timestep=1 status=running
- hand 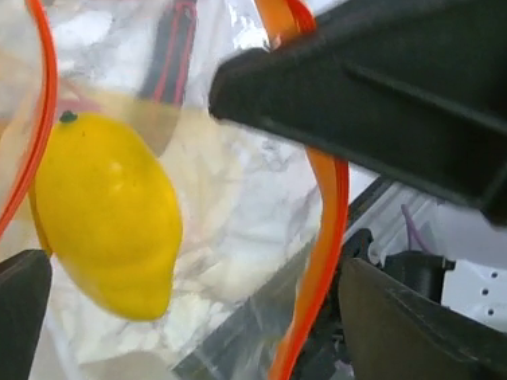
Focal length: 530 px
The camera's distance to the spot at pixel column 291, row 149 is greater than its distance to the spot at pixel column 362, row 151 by 44.5 cm.
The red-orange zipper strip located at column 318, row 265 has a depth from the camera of 18.2 cm.
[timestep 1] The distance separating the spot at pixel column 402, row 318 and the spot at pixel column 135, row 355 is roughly 36.7 cm.
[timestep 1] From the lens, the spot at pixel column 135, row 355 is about 42.6 cm away.
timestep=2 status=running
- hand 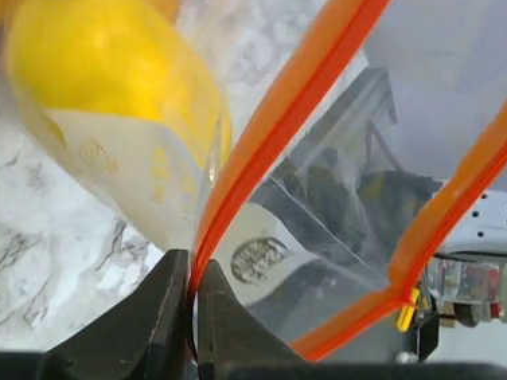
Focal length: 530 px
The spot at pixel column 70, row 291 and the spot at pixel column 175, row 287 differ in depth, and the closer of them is the spot at pixel column 175, row 287.
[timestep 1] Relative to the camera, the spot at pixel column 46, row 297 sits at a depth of 14.1 cm.
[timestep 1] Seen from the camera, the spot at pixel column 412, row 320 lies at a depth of 9.8 cm.
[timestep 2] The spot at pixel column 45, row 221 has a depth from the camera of 32.3 cm.
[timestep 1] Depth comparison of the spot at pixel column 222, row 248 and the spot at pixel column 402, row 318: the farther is the spot at pixel column 222, row 248.
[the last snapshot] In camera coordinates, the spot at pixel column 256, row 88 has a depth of 52.2 cm.
